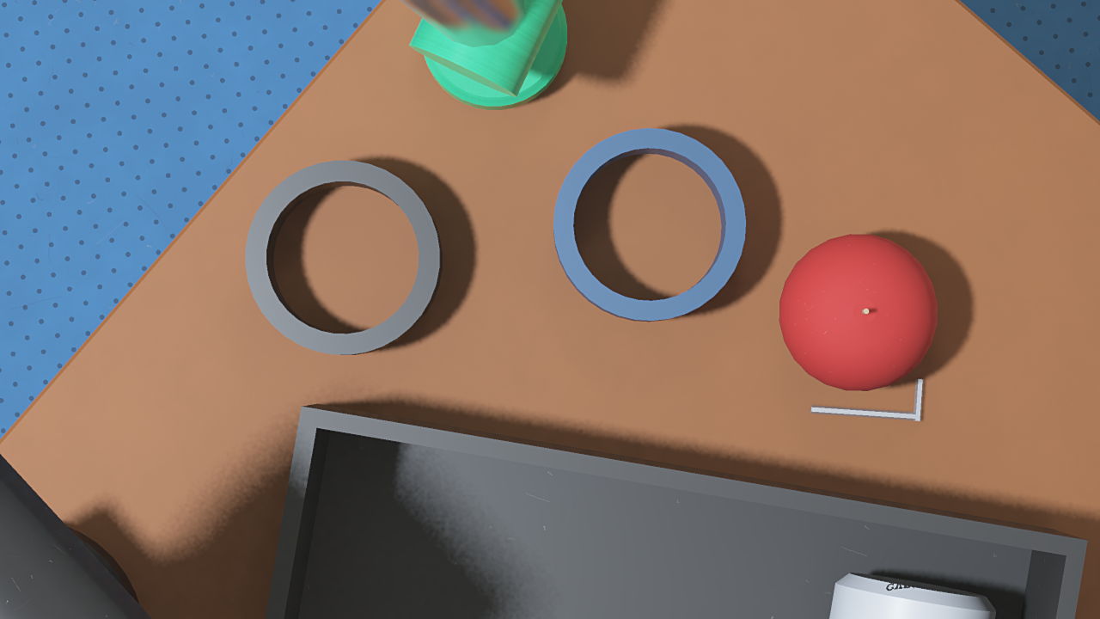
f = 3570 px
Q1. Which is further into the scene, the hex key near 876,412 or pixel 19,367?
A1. Pixel 19,367

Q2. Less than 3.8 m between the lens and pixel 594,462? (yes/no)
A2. Yes

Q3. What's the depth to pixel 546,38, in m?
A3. Roughly 1.79 m

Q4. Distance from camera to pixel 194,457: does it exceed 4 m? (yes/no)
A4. No

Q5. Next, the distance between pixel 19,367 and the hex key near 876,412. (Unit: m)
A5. Roughly 0.97 m

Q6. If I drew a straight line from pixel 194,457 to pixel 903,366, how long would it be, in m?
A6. Roughly 0.36 m

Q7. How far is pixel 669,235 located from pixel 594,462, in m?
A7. Roughly 0.17 m

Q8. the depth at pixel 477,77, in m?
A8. Roughly 1.69 m

